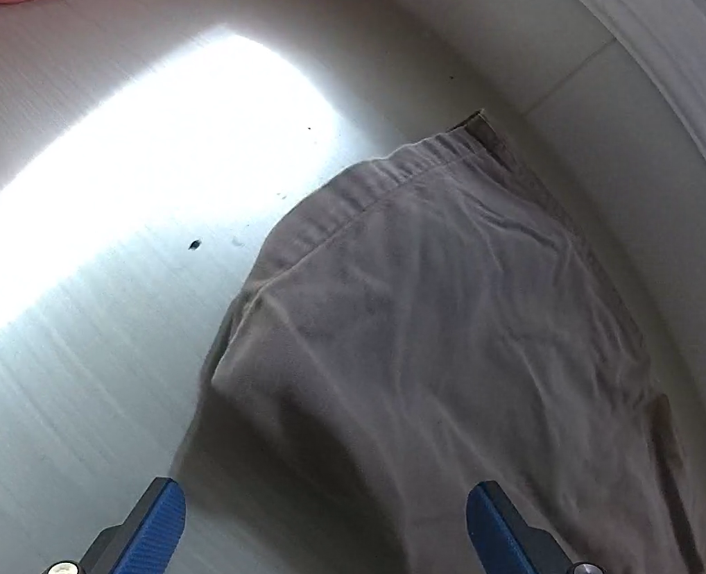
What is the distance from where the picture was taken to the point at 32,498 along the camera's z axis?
13.5cm

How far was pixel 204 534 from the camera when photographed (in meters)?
0.167

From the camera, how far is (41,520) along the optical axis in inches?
5.23

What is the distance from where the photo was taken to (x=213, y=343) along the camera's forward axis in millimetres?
208

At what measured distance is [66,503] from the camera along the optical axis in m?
0.142

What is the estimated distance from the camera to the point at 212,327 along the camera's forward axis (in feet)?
0.692

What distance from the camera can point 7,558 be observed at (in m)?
0.115

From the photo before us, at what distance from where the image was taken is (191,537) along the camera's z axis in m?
0.164

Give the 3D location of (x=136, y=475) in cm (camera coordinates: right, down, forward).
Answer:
(-10.1, 8.5, 16.4)

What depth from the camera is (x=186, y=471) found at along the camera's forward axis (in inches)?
6.93

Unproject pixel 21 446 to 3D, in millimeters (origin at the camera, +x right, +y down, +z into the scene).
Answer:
(-154, 68, 142)

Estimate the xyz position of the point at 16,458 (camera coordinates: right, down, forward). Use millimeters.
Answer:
(-156, 73, 138)
